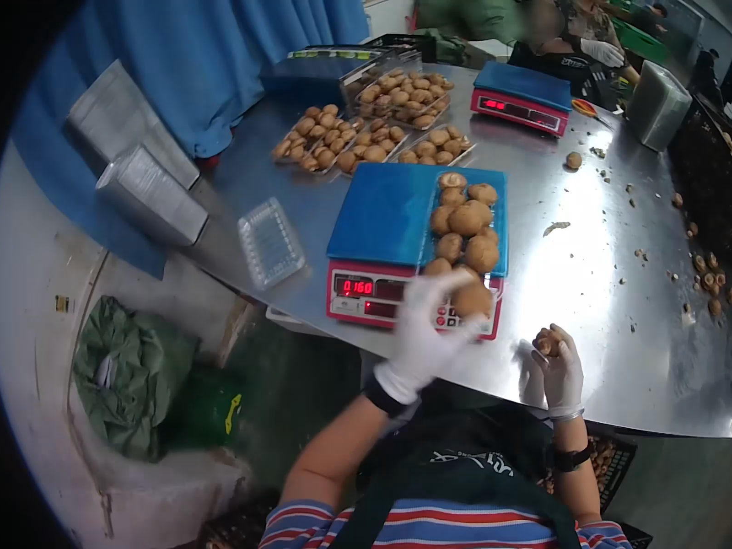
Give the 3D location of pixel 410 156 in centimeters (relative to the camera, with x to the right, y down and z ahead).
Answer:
(9.8, -28.3, 62.4)

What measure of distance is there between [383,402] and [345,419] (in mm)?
63

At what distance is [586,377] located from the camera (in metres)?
0.369

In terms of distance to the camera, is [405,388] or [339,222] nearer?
[405,388]

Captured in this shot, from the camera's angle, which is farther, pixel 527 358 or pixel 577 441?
pixel 527 358

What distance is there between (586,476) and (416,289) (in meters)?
0.383

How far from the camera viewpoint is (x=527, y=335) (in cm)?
43.4

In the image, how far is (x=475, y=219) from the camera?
0.373 m

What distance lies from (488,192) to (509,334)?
9.90 inches

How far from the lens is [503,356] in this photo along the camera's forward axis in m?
0.429

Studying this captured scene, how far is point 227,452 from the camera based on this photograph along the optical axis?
1.129m

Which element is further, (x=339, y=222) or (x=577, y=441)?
(x=339, y=222)

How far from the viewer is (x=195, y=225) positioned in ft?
2.359

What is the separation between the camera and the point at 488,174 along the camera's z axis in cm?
45.3

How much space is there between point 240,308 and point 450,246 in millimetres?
1397

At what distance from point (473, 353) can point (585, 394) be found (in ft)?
0.777

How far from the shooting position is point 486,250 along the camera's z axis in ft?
1.141

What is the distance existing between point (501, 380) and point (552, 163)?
584mm

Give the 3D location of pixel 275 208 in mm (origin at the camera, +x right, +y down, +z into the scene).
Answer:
(-232, -164, 675)

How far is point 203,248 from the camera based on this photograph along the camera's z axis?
0.708 meters

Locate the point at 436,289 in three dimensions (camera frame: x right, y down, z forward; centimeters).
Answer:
(7.4, 1.6, 29.1)
